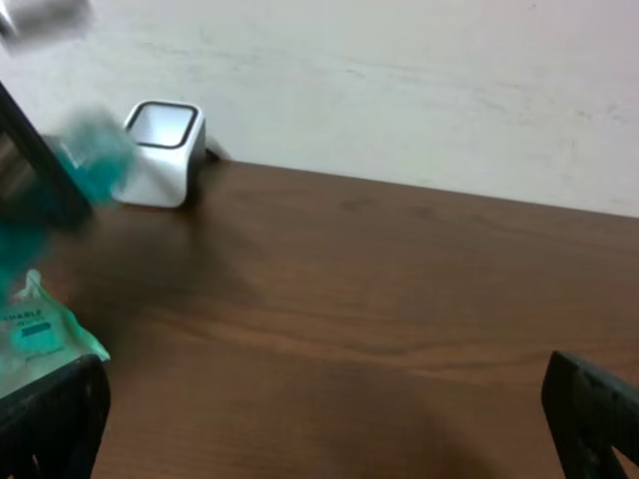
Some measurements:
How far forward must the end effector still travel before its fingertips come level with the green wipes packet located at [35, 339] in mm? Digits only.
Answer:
141
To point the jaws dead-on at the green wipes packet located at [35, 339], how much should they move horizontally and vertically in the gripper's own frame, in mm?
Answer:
left 176, then down 96
